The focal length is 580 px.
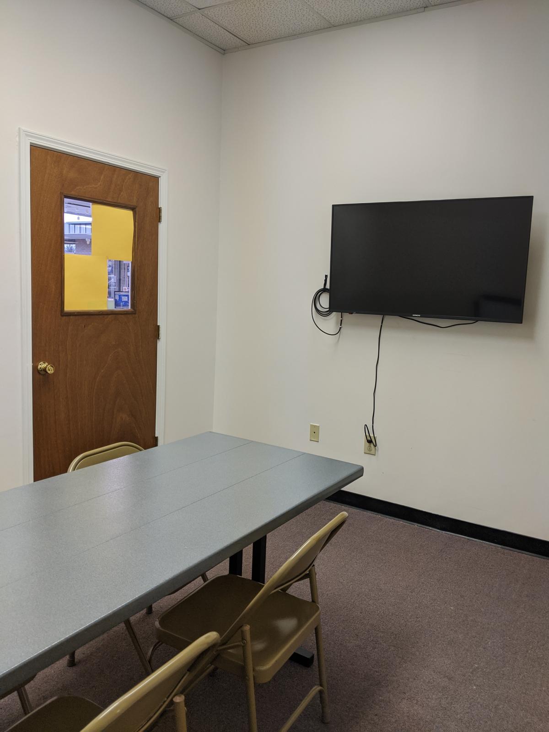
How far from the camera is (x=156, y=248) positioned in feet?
12.5

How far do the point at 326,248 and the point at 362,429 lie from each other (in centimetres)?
122

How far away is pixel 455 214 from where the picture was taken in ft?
10.6

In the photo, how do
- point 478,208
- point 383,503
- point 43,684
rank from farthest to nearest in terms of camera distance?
point 383,503, point 478,208, point 43,684

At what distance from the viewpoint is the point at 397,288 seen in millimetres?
3457

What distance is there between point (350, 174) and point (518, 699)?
296cm

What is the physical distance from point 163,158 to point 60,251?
3.41 feet

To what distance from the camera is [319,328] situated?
3912 millimetres

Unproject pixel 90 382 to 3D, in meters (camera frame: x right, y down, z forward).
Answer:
(-1.09, 0.10, 3.43)

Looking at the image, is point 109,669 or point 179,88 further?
point 179,88

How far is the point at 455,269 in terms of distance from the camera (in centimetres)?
326

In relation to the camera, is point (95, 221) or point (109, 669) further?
point (95, 221)

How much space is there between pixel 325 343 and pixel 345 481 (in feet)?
5.94

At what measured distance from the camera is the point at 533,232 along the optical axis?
312 cm

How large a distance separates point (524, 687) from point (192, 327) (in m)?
2.93

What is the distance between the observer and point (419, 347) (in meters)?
3.54

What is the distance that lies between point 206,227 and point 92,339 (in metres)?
1.30

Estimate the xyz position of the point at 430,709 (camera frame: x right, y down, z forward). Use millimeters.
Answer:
(550, 1209, 2031)

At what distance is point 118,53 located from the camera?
3.35 metres

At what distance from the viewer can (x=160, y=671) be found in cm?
113

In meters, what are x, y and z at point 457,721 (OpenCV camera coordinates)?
(0.63, 1.22, 1.98)

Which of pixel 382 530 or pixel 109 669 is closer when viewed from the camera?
pixel 109 669

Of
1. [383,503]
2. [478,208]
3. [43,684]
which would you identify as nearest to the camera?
[43,684]
